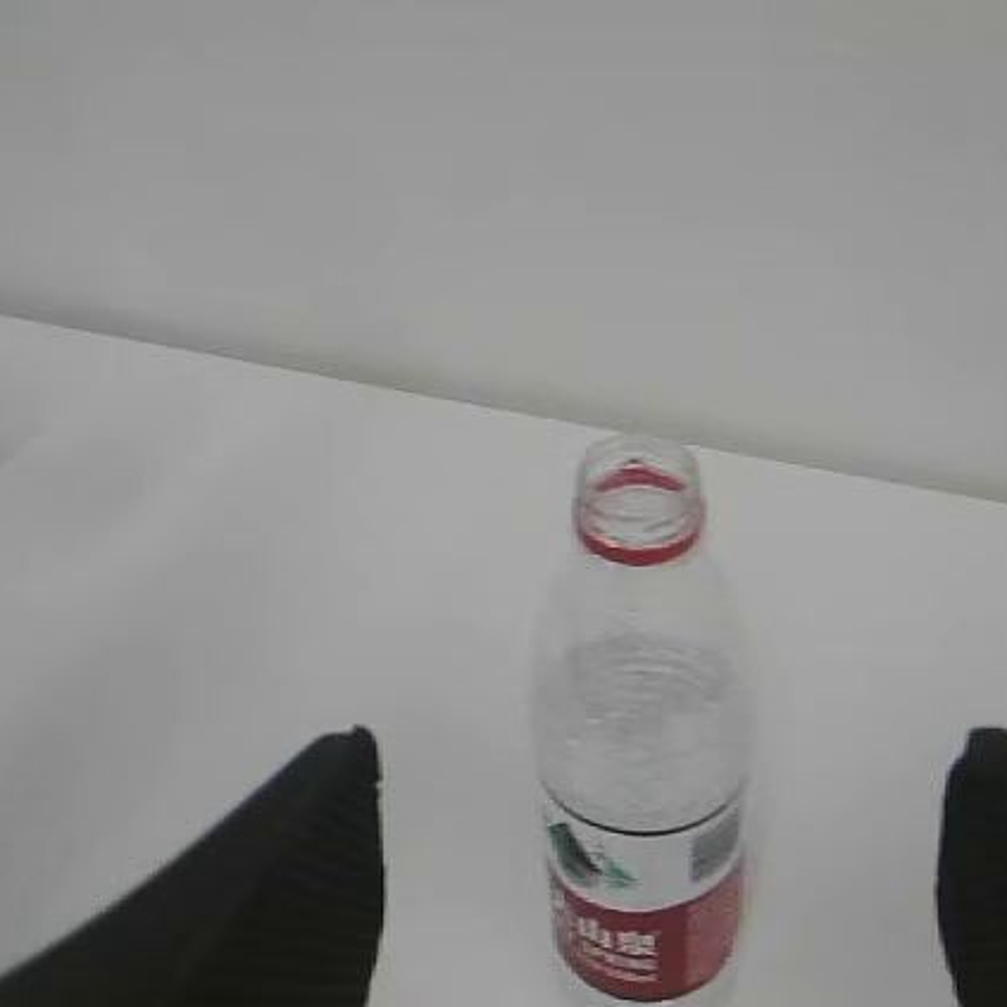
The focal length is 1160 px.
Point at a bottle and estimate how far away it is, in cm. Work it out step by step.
Location: (643, 701)
Edges: (534, 733), (751, 733)
Span in pixels = 751 - 534 = 217 px
Real span: about 5.9 cm
Depth = focal length * real span / span in pixels = 1160 * 5.9 / 217 = 31.5 cm
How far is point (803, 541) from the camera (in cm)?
58.9
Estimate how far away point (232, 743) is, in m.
0.486
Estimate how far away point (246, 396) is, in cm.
67.1
